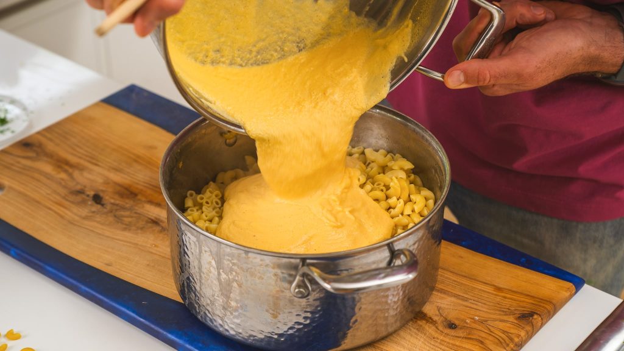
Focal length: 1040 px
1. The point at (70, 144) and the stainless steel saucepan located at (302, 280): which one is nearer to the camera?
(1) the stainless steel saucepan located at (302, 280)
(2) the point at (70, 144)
1
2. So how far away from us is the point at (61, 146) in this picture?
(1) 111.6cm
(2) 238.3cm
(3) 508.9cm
1
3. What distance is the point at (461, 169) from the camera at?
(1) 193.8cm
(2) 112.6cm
2
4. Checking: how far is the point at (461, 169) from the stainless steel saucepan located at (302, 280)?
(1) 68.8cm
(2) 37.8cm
2
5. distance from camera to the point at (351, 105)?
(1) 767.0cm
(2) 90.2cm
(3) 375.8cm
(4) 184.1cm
2
